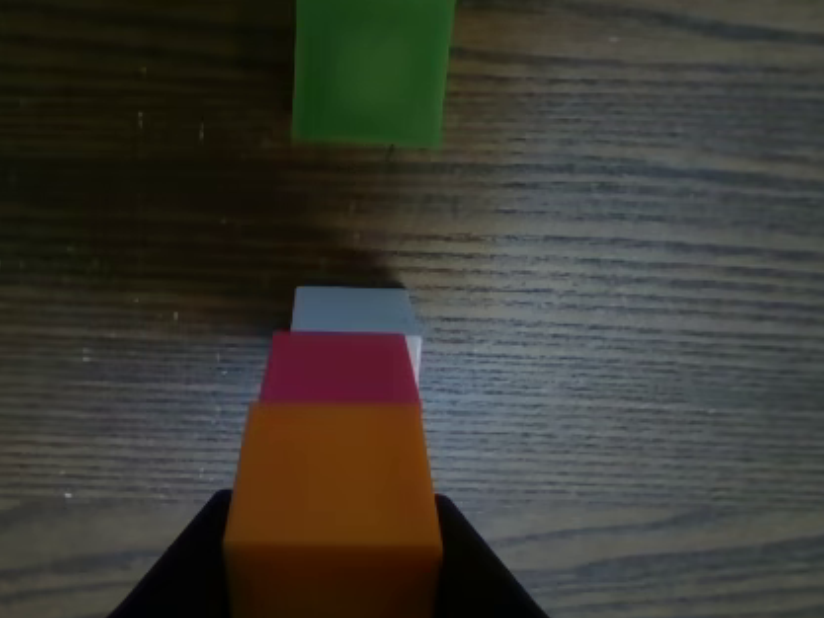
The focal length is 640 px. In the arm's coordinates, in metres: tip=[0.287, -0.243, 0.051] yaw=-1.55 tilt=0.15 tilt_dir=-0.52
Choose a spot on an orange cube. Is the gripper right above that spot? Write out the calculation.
Orange cube: pixel (334, 504)
Spot straight below the gripper: (323, 534)
Offset right in the image ≈ 0.001 m
Offset up in the image ≈ 0.013 m
Image right, in the arm's axes = (cos(yaw), sin(yaw)) = (cos(-1.55), sin(-1.55)) = (0.021, -1.000)
Image up, in the arm's axes = (-sin(yaw), cos(yaw)) = (1.000, 0.021)
Move = offset right × image right + offset up × image up = 0.001 × (0.021, -1.000) + 0.013 × (1.000, 0.021) = (0.013, -0.001) m
Goal = tip + move = (0.287, -0.243) + (0.013, -0.001) = (0.300, -0.244) m
Distance to move = √(0.013² + (-0.001)²) = 0.013 m
Lined up (within 0.02 m)? 0.013 < 0.02, so yes
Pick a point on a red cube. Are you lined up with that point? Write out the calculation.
Red cube: pixel (340, 368)
Spot straight below the gripper: (323, 534)
Offset right in the image ≈ 0.003 m
Offset up in the image ≈ 0.018 m
Image right, in the arm's axes = (cos(yaw), sin(yaw)) = (cos(-1.55), sin(-1.55)) = (0.021, -1.000)
Image up, in the arm's axes = (-sin(yaw), cos(yaw)) = (1.000, 0.021)
Move = offset right × image right + offset up × image up = 0.003 × (0.021, -1.000) + 0.018 × (1.000, 0.021) = (0.018, -0.003) m
Goal = tip + move = (0.287, -0.243) + (0.018, -0.003) = (0.305, -0.246) m
Distance to move = √(0.018² + (-0.003)²) = 0.018 m
Lined up (within 0.02 m)? 0.018 < 0.02, so yes
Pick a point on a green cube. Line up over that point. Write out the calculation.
Green cube: pixel (376, 62)
Spot straight below the gripper: (323, 534)
Offset right in the image ≈ 0.010 m
Offset up in the image ≈ 0.067 m
Image right, in the arm's axes = (cos(yaw), sin(yaw)) = (cos(-1.55), sin(-1.55)) = (0.021, -1.000)
Image up, in the arm's axes = (-sin(yaw), cos(yaw)) = (1.000, 0.021)
Move = offset right × image right + offset up × image up = 0.010 × (0.021, -1.000) + 0.067 × (1.000, 0.021) = (0.067, -0.009) m
Goal = tip + move = (0.287, -0.243) + (0.067, -0.009) = (0.354, -0.252) m
Distance to move = √(0.067² + (-0.009)²) = 0.068 m
Lined up already (within 0.02 m)? 0.068 ≥ 0.02, so no
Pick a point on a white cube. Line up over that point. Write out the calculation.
White cube: pixel (352, 310)
Spot straight below the gripper: (323, 534)
Offset right in the image ≈ 0.007 m
Offset up in the image ≈ 0.017 m
Image right, in the arm's axes = (cos(yaw), sin(yaw)) = (cos(-1.55), sin(-1.55)) = (0.021, -1.000)
Image up, in the arm's axes = (-sin(yaw), cos(yaw)) = (1.000, 0.021)
Move = offset right × image right + offset up × image up = 0.007 × (0.021, -1.000) + 0.017 × (1.000, 0.021) = (0.017, -0.007) m
Goal = tip + move = (0.287, -0.243) + (0.017, -0.007) = (0.304, -0.250) m
Distance to move = √(0.017² + (-0.007)²) = 0.018 m
Lined up already (within 0.02 m)? 0.018 < 0.02, so yes
